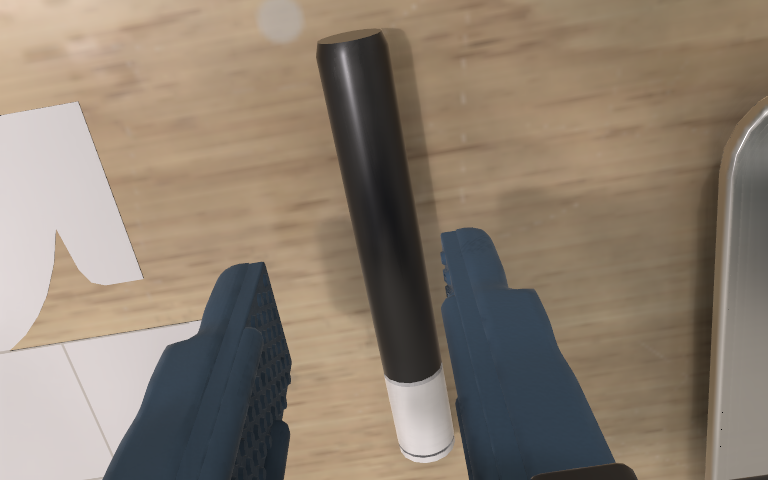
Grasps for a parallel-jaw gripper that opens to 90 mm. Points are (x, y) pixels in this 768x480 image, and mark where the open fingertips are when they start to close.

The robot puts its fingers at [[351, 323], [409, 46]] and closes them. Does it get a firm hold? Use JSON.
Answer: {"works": false, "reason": "slips"}

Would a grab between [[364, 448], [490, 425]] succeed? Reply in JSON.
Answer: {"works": false, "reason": "off_balance"}

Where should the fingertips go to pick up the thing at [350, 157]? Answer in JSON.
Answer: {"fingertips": [[321, 272], [466, 248]]}

